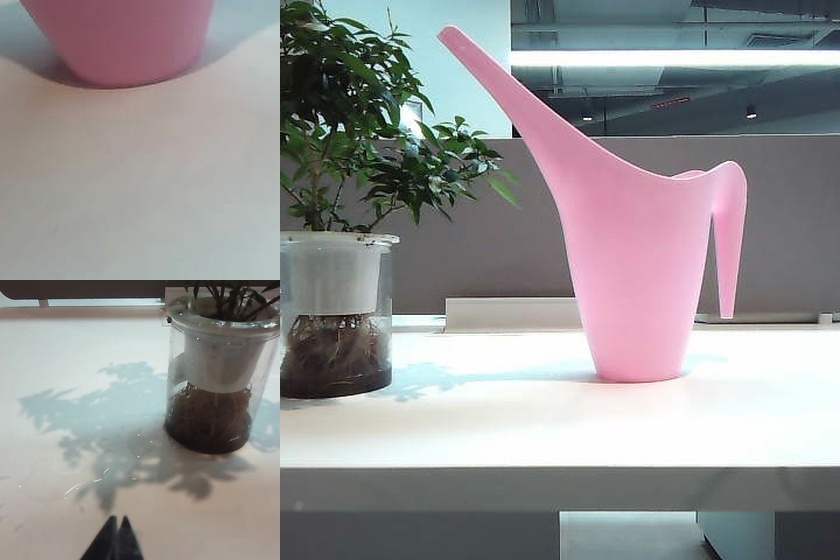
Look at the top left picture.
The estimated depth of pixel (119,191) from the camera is 26.1 centimetres.
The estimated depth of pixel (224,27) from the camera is 35.2 centimetres.
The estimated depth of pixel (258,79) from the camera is 30.7 centimetres.
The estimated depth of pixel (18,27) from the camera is 39.0 centimetres.
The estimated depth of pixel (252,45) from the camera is 33.3 centimetres.
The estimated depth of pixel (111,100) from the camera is 31.3 centimetres.
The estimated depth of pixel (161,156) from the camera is 27.3 centimetres.
